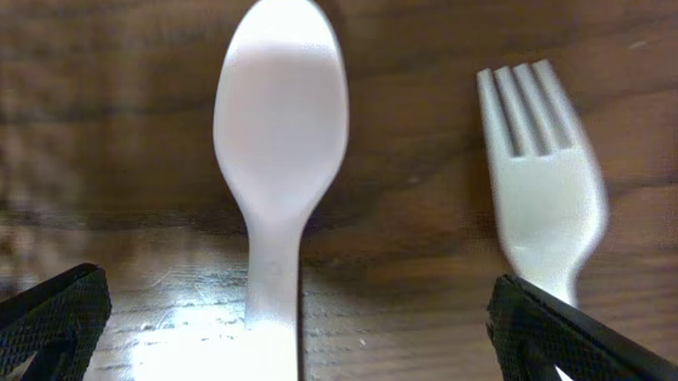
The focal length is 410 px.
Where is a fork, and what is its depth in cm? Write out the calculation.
Pixel: (549, 196)
Edges: (493, 193), (600, 177)
Apparent size = √((600 − 493)² + (193 − 177)²) = 108 px
Real size ≈ 2.7 cm
Distance = focal length × real size ÷ apparent size = 410 × 2.7 ÷ 108 = 10.2 cm
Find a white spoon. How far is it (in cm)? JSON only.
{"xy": [281, 98], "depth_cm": 10.1}
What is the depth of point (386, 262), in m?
0.112
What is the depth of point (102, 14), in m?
0.107
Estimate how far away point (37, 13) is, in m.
0.107
